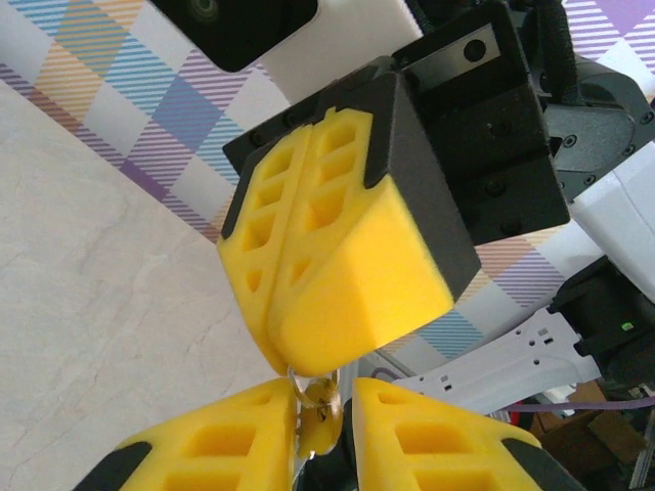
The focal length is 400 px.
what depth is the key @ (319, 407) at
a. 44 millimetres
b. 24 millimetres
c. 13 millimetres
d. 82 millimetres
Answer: d
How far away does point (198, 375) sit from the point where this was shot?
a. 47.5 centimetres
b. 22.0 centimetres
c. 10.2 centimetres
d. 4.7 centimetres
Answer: a
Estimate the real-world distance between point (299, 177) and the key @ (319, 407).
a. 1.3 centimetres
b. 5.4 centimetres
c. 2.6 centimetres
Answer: b
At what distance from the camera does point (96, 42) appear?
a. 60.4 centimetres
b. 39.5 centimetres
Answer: a
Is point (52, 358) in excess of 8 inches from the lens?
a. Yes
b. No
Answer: a
